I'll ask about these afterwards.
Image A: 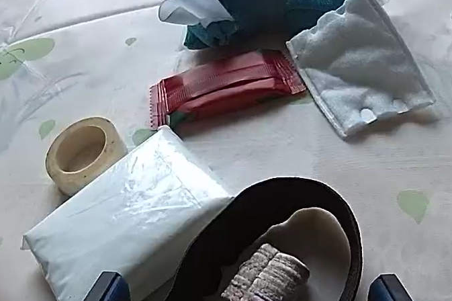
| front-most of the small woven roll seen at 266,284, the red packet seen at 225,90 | The small woven roll. |
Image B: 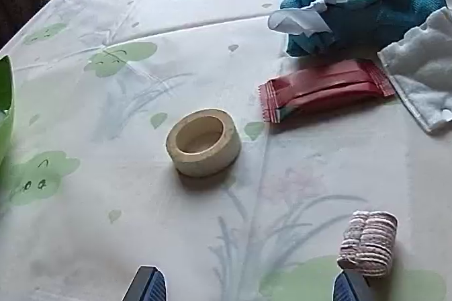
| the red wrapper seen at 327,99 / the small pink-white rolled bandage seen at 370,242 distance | 9.1 cm. |
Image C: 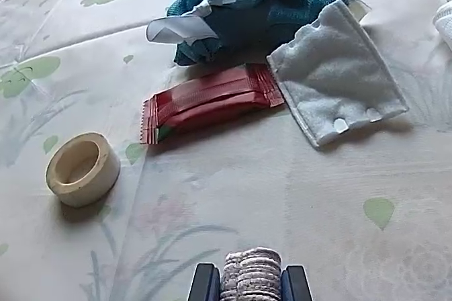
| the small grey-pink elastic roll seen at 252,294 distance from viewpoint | 11.4 cm. |
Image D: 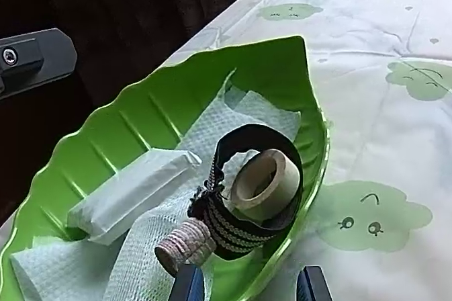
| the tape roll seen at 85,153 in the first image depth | 18.0 cm. |
